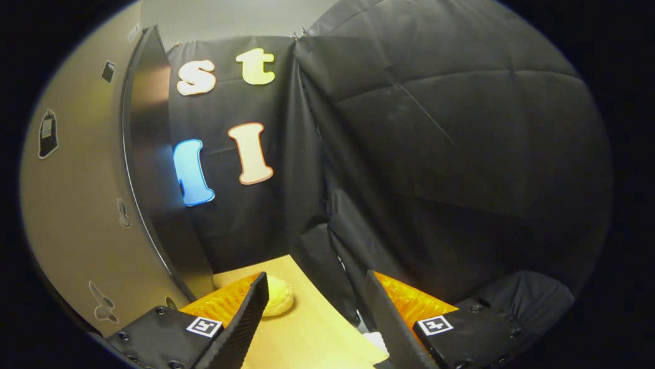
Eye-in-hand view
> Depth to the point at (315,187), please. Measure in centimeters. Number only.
94.3
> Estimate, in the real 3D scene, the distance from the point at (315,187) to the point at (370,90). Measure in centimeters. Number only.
56.5
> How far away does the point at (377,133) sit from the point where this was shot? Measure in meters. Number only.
0.588
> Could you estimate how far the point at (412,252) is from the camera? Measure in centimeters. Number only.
66.9
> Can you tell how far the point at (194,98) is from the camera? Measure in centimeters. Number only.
62.7
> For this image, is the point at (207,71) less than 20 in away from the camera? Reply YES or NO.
NO.
